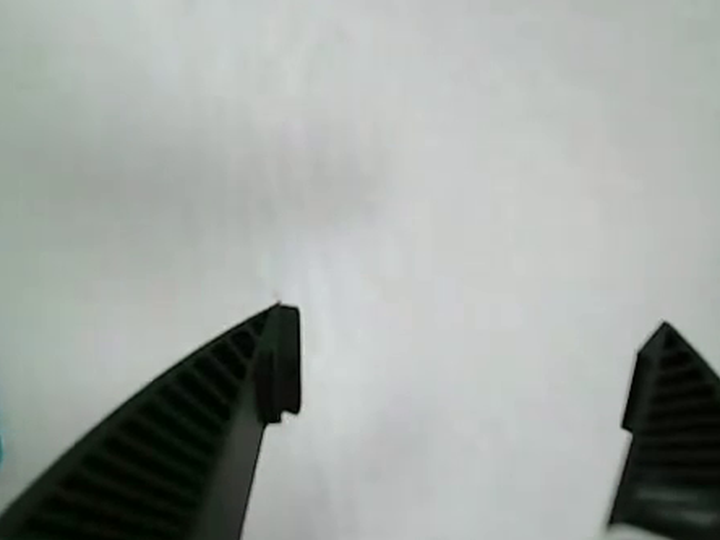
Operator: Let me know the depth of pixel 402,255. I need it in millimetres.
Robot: 197 mm
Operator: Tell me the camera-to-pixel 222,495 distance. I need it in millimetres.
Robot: 98 mm
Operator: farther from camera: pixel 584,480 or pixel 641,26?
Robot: Pixel 584,480
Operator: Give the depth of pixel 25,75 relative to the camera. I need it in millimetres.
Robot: 199 mm
